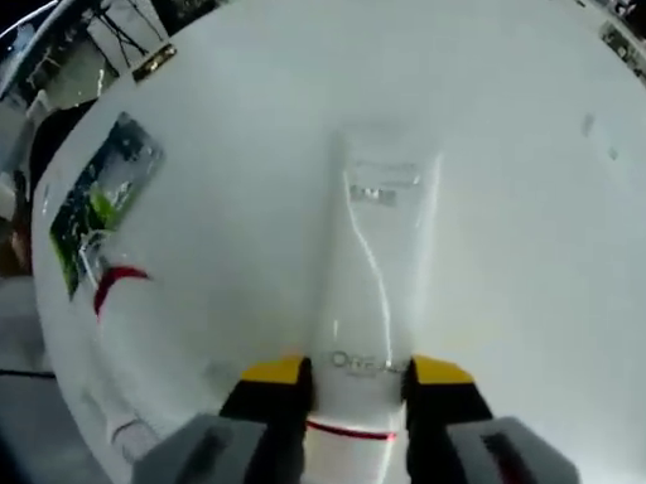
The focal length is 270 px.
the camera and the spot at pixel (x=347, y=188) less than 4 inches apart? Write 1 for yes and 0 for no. 0
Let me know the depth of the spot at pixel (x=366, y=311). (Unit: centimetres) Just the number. 11.5
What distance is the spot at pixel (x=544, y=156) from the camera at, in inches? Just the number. 5.5
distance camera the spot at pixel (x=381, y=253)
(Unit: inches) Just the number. 5.0
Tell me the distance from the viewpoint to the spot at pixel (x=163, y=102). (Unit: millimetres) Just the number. 191
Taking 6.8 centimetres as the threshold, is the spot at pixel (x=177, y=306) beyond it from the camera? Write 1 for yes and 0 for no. 1
